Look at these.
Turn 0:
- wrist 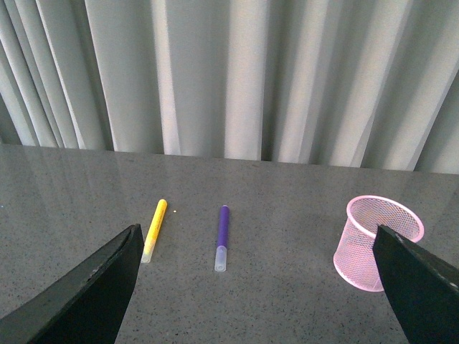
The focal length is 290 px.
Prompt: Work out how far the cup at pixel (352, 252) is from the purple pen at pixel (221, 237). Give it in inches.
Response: 7.4 in

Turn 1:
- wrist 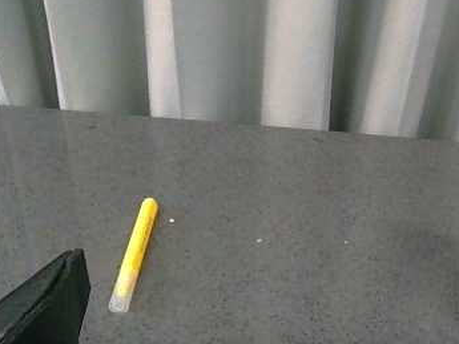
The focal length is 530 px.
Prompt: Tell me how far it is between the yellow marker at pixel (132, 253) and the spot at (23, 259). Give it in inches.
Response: 3.8 in

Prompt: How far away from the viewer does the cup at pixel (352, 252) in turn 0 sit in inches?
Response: 14.5 in

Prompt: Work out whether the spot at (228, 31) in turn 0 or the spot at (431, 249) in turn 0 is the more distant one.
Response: the spot at (228, 31) in turn 0

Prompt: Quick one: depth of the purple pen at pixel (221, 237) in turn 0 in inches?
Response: 17.4 in

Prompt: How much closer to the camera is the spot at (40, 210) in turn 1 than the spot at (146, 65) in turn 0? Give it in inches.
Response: 3.1 in

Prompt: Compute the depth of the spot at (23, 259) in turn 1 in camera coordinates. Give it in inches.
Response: 18.3 in

